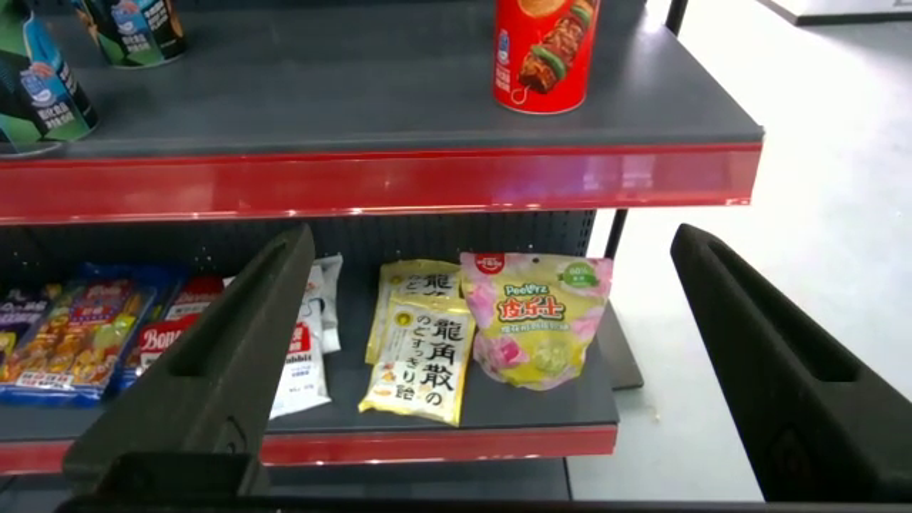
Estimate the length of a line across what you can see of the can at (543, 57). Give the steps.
Real size: about 6.0 cm
Edges: (495, 57), (590, 57)
Size in pixels = 590 - 495 = 95 px
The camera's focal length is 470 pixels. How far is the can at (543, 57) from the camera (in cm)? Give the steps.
Distance from the camera = focal length * real size / size in pixels = 470 * 6.0 / 95 = 29.7 cm
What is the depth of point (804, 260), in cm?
157.9
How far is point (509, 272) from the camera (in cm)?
54.6
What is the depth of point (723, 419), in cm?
118.2
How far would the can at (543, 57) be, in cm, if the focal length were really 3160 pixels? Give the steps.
Distance from the camera = focal length * real size / size in pixels = 3160 * 6.0 / 95 = 199.6 cm
